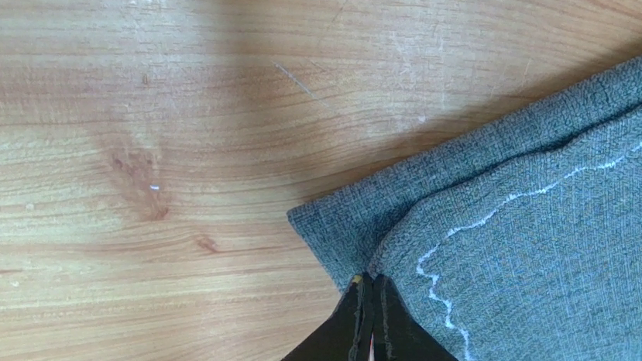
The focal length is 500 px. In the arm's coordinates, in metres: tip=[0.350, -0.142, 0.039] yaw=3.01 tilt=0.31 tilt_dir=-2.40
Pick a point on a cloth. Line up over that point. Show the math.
Cloth: pixel (621, 252)
Where the gripper would land: (360, 244)
Error right in the image ≈ 0.107 m
Error up in the image ≈ -0.025 m
Image right, in the arm's axes = (cos(yaw), sin(yaw)) = (cos(3.01), sin(3.01)) = (-0.991, 0.131)
Image up, in the arm's axes = (-sin(yaw), cos(yaw)) = (-0.131, -0.991)
Move = error right × image right + error up × image up = 0.107 × (-0.991, 0.131) + (-0.025) × (-0.131, -0.991) = (-0.103, 0.039) m
Target = tip + move = (0.350, -0.142) + (-0.103, 0.039) = (0.247, -0.103) m
Length of the move = √((-0.103)² + 0.039²) = 0.110 m
Lined up already (within 0.02 m)? 0.110 ≥ 0.02, so no
